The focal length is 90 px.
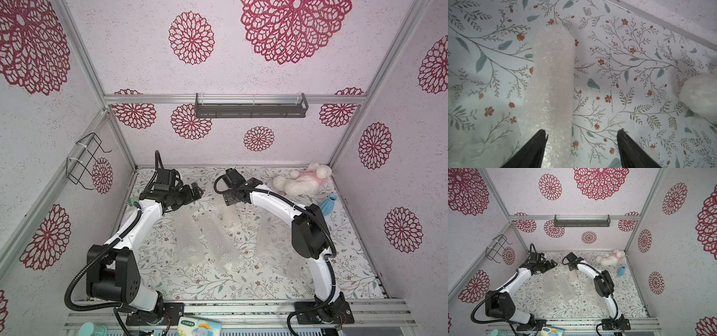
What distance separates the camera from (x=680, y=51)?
0.861ft

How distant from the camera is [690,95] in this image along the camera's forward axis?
0.194 meters

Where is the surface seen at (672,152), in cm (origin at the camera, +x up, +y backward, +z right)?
(-15.1, -21.7, 21.0)

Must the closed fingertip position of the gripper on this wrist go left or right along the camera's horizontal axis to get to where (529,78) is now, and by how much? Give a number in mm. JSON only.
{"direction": "left", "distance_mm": 108}

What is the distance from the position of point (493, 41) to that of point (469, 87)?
0.307ft

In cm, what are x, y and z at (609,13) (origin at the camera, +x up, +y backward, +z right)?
(17.1, -24.7, 7.6)

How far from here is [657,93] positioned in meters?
0.233

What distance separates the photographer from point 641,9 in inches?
11.17

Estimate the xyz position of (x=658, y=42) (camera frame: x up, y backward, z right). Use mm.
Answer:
(102, -256, 212)

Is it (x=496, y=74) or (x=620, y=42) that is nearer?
(x=496, y=74)

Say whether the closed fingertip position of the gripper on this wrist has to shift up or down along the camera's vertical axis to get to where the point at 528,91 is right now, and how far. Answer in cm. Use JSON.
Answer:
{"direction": "up", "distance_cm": 3.3}

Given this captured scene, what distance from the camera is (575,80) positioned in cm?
20.8

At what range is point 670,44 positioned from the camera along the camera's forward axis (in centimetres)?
26.1

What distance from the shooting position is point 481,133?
0.555ft

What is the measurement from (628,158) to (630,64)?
205 millimetres

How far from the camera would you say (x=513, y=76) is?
191mm

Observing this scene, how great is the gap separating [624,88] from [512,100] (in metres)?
0.242

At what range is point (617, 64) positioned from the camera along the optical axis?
229 mm

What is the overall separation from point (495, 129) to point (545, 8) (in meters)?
0.259

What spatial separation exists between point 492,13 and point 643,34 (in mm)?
365

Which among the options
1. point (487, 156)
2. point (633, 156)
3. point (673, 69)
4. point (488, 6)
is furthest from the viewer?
point (673, 69)

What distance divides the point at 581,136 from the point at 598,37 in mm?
215

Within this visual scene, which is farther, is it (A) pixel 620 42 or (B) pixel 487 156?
(A) pixel 620 42

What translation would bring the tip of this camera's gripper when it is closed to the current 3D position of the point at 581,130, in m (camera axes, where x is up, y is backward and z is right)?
(-0.043, -0.100, -0.001)

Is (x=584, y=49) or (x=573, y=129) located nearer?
(x=573, y=129)

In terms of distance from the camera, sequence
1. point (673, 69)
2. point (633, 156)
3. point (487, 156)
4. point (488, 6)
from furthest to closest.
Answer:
point (673, 69) > point (488, 6) > point (487, 156) > point (633, 156)

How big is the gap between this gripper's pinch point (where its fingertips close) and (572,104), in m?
0.106
